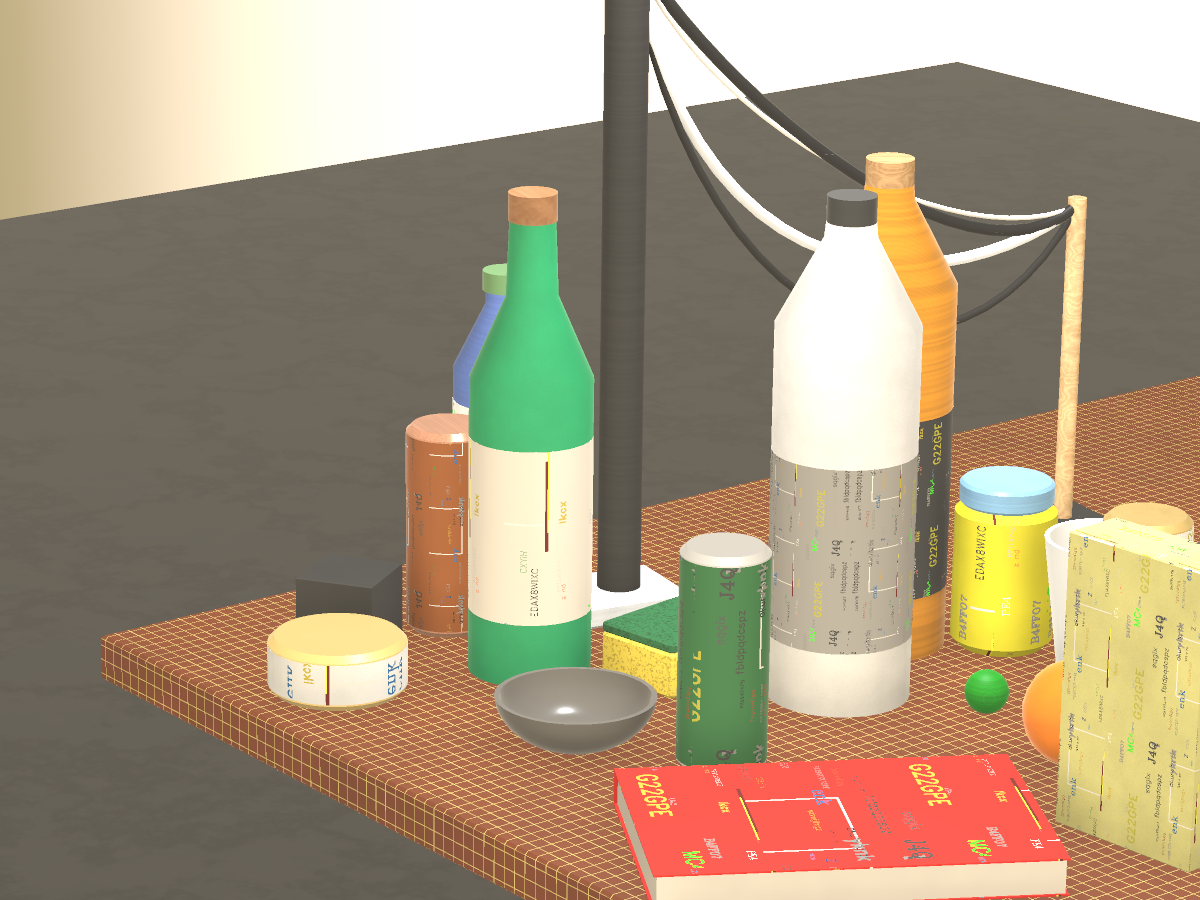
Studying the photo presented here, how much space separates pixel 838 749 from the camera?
2459 mm

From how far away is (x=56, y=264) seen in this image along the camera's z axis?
280.00 inches

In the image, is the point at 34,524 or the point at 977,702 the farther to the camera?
the point at 34,524

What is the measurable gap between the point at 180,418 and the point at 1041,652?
12.324 ft

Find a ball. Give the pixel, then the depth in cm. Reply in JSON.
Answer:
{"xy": [986, 691], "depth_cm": 250.3}

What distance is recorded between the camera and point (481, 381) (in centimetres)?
251.0

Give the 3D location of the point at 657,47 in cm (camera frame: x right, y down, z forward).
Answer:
(3.6, -24.9, 259.0)

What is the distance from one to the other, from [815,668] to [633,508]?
0.700 feet

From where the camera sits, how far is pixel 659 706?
2523 mm

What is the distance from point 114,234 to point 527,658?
15.944 ft

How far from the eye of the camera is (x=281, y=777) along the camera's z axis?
16.059 feet

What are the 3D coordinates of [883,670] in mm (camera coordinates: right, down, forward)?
(170, 132, 2509)

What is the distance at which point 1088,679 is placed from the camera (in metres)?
2.316

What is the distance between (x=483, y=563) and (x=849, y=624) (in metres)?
0.227

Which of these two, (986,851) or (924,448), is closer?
(986,851)

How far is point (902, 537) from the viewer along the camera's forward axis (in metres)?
2.493

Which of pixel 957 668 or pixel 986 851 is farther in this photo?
pixel 957 668

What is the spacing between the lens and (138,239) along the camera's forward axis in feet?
23.886
